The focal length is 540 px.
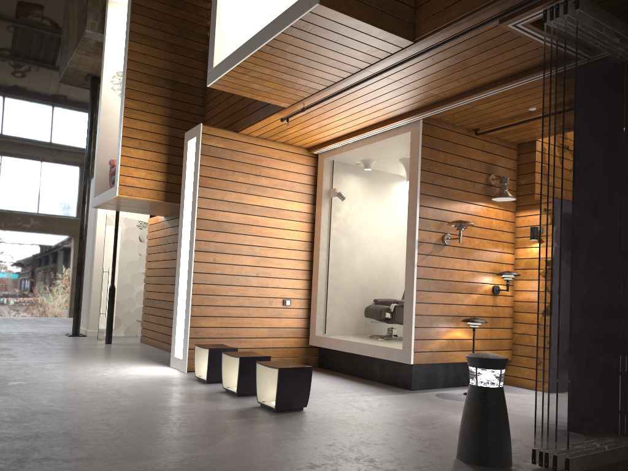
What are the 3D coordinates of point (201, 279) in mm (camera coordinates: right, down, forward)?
(-1393, 207, 6725)

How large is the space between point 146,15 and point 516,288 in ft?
20.5

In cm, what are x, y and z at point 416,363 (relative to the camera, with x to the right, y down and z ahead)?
(111, 110, 591)

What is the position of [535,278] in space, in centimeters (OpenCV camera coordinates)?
(270, 20, 663)

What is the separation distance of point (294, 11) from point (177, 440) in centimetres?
321

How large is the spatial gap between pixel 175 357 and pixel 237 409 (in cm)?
246

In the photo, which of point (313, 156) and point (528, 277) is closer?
point (528, 277)

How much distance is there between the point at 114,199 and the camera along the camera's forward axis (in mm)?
7624

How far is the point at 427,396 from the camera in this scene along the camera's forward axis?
19.0 ft

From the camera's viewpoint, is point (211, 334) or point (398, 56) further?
point (211, 334)

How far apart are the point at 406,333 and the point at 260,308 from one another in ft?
6.96

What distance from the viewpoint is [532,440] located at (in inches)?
162

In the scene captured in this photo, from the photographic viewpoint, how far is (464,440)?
138 inches

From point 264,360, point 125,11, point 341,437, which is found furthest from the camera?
point 125,11

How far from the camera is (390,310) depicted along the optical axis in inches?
281

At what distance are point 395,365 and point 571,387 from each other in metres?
3.14

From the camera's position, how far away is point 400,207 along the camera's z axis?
27.4ft

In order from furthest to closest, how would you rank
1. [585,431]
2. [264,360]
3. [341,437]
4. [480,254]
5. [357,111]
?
[480,254] → [357,111] → [264,360] → [341,437] → [585,431]

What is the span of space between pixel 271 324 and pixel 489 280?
112 inches

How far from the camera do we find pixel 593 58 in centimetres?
350

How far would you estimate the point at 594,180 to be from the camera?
3.48 metres

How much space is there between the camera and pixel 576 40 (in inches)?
134

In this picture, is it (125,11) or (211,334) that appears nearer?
(211,334)
